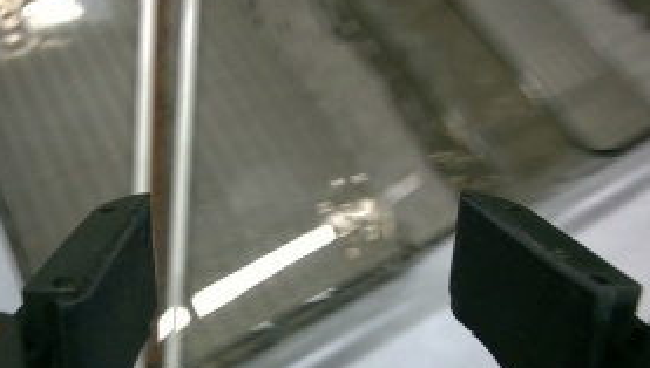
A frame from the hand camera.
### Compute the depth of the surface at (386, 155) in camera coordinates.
269 mm

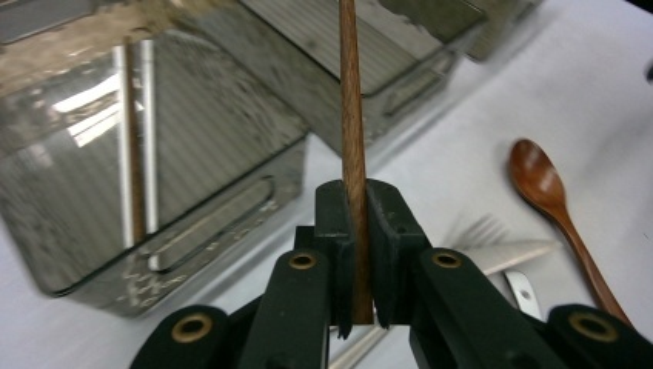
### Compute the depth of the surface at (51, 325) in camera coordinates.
206 mm

